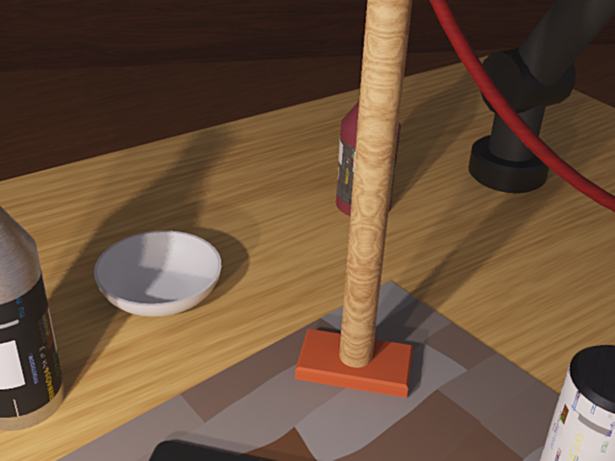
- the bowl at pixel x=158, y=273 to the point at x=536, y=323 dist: 14.6 in
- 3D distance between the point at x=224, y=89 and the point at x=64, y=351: 80.8 in
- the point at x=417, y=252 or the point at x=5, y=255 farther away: the point at x=417, y=252
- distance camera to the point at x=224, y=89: 104.3 in
